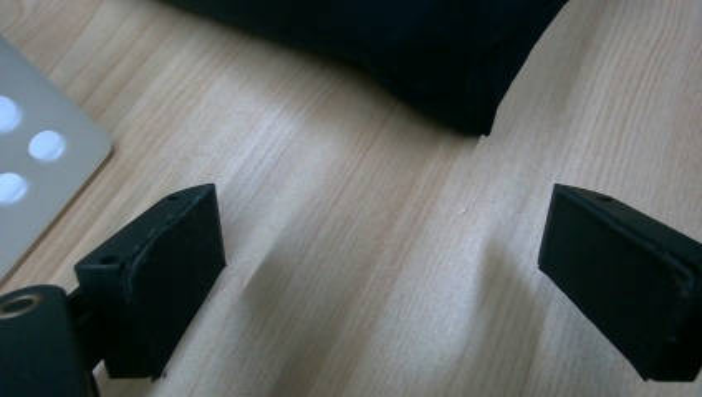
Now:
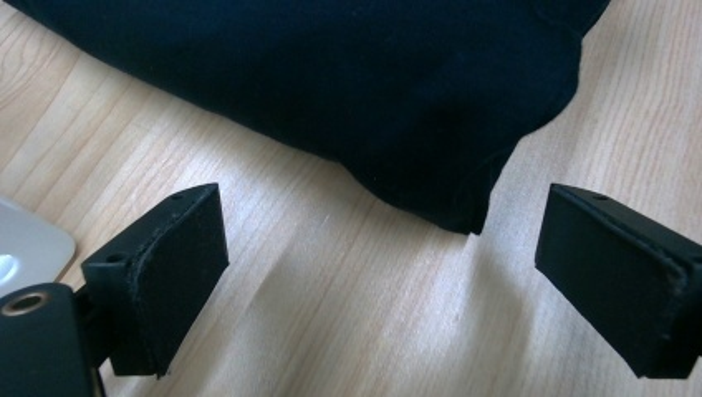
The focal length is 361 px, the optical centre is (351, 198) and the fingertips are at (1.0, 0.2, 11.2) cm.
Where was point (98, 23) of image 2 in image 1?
out of view
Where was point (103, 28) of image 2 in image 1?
out of view
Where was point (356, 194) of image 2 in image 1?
[376, 103]
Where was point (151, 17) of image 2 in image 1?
out of view
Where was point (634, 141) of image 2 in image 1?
[635, 66]
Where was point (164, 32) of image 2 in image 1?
out of view
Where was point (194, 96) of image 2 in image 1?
[230, 13]
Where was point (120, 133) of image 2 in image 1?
[151, 53]
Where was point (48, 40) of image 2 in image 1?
out of view
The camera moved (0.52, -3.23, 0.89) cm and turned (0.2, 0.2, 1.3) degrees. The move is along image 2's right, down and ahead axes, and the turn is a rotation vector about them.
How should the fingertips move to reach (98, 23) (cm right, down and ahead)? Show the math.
Same point in image 1: out of view, so can't triangulate
Estimated depth ≈ 13.1 cm
Right of the camera = (x − centre x) × depth / focal length = (98 − 351) × 13.1 / 361 = -9.2 cm
Down from the camera = (y − centre y) × depth / focal length = (23 − 198) × 13.1 / 361 = -6.4 cm
Offset = (right, down, depth) − fingertips = (-9.2, -6.4, 13.1) − (1.0, 0.2, 11.2) = (-10.2, -6.6, 1.9) cm
If I closed now, would that point be between the fingertips? no
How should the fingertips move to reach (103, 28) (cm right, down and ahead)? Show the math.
Same point in image 1: out of view, so can't triangulate
Estimated depth ≈ 13.1 cm
Right of the camera ≈ -9.1 cm
Down from the camera ≈ -6.3 cm
Offset = (right, down, depth) − fingertips = (-9.1, -6.3, 13.1) − (1.0, 0.2, 11.2) = (-10.1, -6.5, 1.9) cm
If I closed now, would that point be between the fingertips? no
